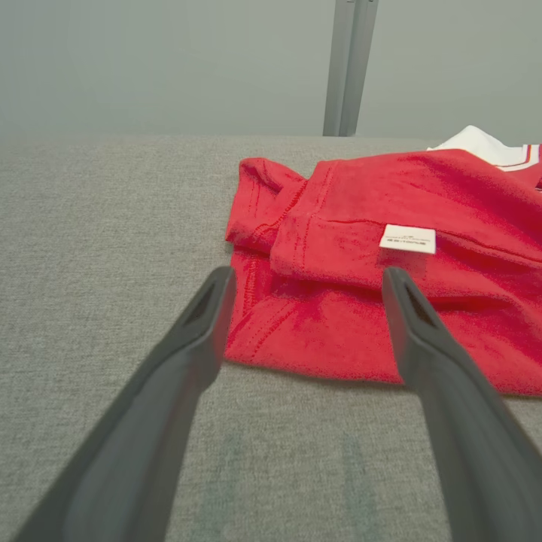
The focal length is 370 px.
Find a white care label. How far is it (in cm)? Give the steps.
Position in the image: (403, 238)
Edge pixels: (383, 235), (435, 242)
Apparent size = sqrt((435 - 383)**2 + (242 - 235)**2) = 52 px
Actual size ~ 2.5 cm
Depth = focal length * actual size / apparent size = 370 * 2.5 / 52 = 17.8 cm
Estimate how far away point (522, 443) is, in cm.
5.8
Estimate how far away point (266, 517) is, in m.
0.13
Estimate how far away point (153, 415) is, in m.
0.06
